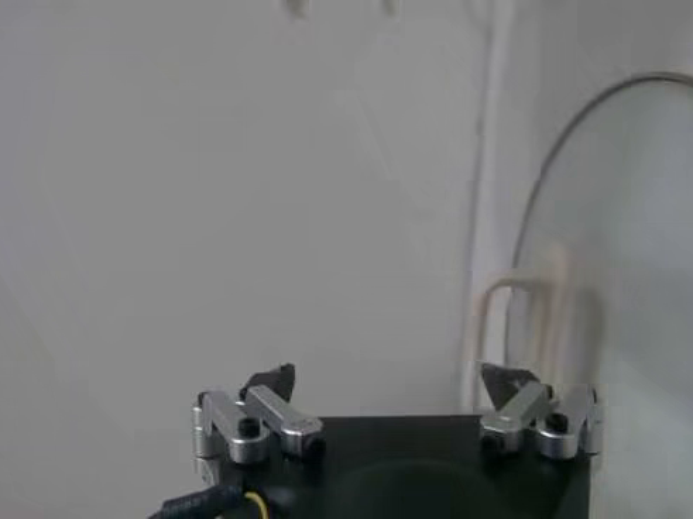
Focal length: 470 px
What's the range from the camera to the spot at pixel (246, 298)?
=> about 0.600 metres
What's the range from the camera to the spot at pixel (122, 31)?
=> about 0.565 metres
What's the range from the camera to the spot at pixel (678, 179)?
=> about 0.194 metres
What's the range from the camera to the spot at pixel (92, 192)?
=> about 0.591 metres
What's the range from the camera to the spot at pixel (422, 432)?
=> about 0.160 metres
